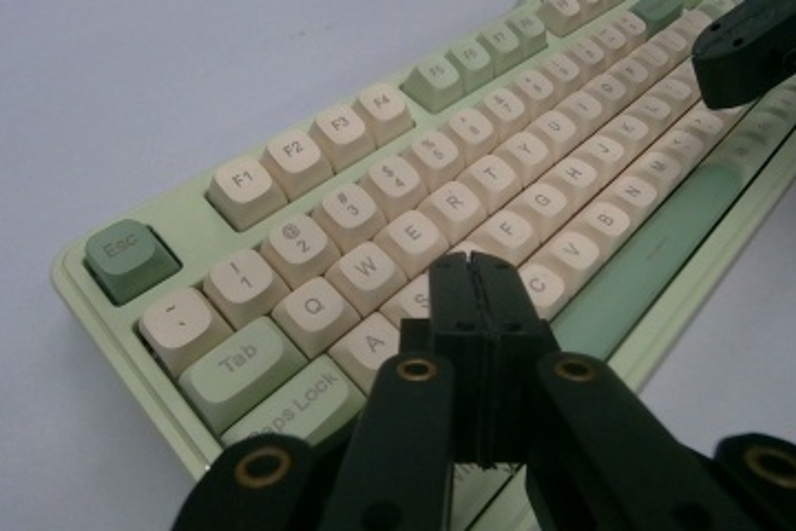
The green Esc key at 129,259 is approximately 1.9 centimeters in width.
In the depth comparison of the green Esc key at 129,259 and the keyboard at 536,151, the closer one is the green Esc key.
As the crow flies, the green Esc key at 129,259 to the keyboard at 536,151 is 13.4 centimeters.
